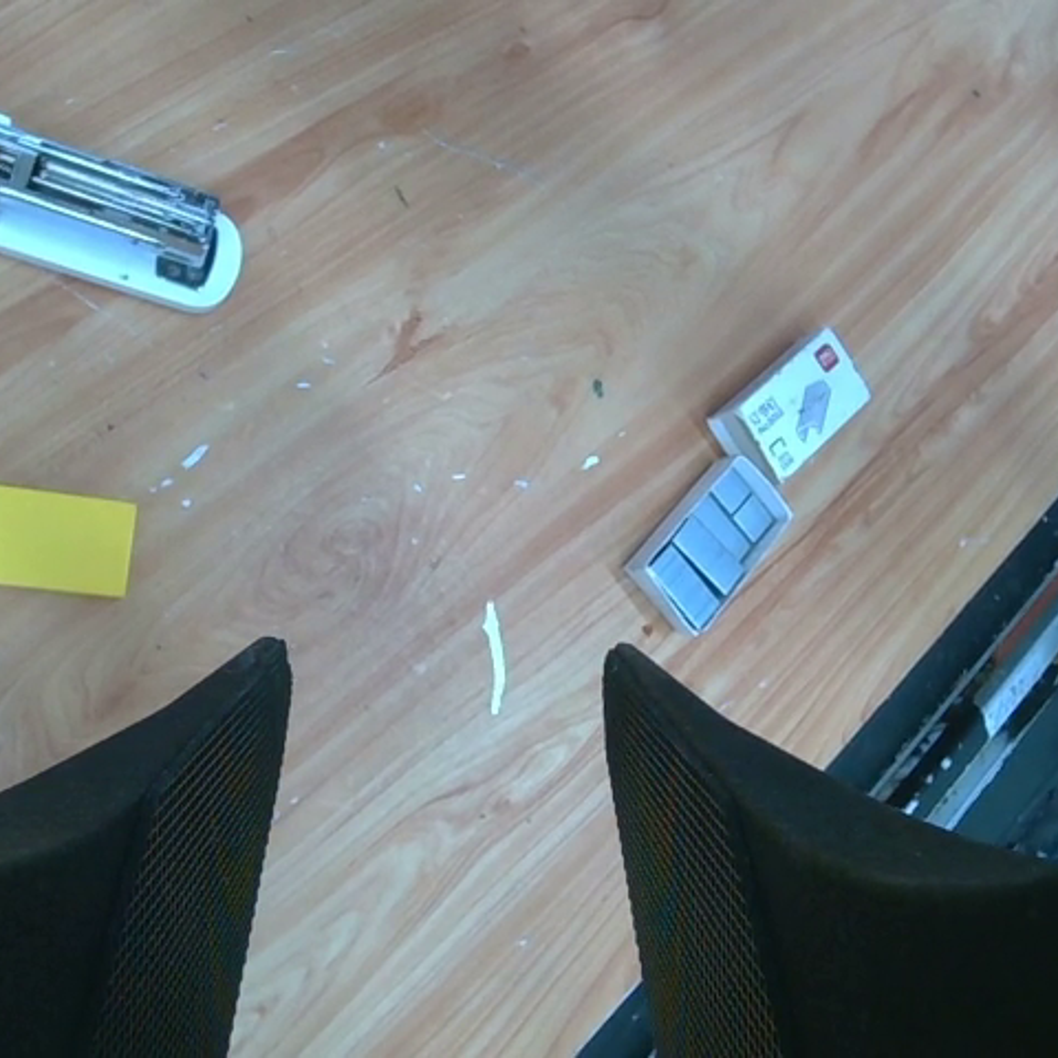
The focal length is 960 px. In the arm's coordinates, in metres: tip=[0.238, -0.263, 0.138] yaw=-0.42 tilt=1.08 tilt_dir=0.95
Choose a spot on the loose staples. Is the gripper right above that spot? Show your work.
Loose staples: at (708, 545)
Going straight down, the gripper lands at: (287, 675)
Offset right in the picture ≈ 0.133 m
Offset up in the picture ≈ 0.045 m
Picture right, in the arm's axes = (cos(yaw), sin(yaw)) = (cos(-0.42), sin(-0.42)) = (0.913, -0.408)
Picture up, in the arm's axes = (-sin(yaw), cos(yaw)) = (0.408, 0.913)
Move = offset right · picture right + offset up · picture up = 0.133 · (0.913, -0.408) + 0.045 · (0.408, 0.913) = (0.140, -0.013) m
Target = tip + move = (0.238, -0.263) + (0.140, -0.013) = (0.378, -0.276) m
Distance to move = √(0.140² + (-0.013)²) = 0.141 m
Lined up (within 0.02 m)? 0.141 ≥ 0.02, so no
